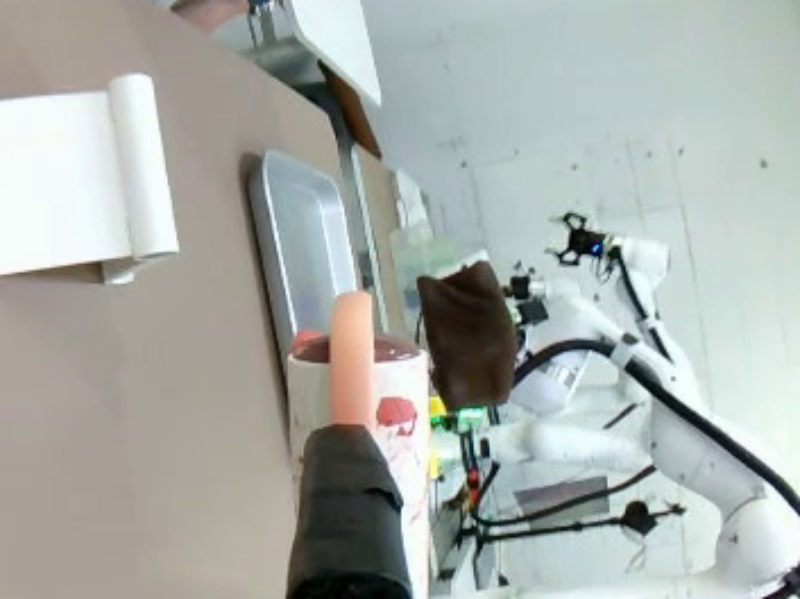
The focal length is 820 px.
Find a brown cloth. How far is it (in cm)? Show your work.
Location: (463, 307)
Endpoints: (459, 270), (483, 404)
Apparent span = √((483 - 459)² + (404 - 270)²) = 136 px
Actual span ≈ 15.2 cm
Distance = focal length × actual span / apparent span = 820 × 15.2 / 136 = 91.6 cm
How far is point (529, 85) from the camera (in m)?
3.450
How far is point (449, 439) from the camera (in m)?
2.269
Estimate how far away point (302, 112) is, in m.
1.065
